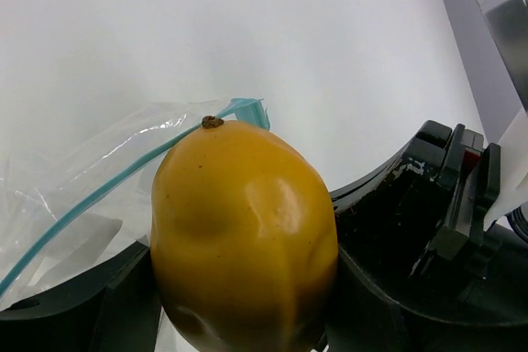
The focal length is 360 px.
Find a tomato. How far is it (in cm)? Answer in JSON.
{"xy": [246, 247], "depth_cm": 9.1}
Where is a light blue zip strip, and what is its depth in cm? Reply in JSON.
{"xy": [247, 109], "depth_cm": 34.3}
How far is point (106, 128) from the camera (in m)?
0.29
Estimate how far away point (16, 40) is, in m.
0.27
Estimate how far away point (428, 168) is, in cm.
10.6
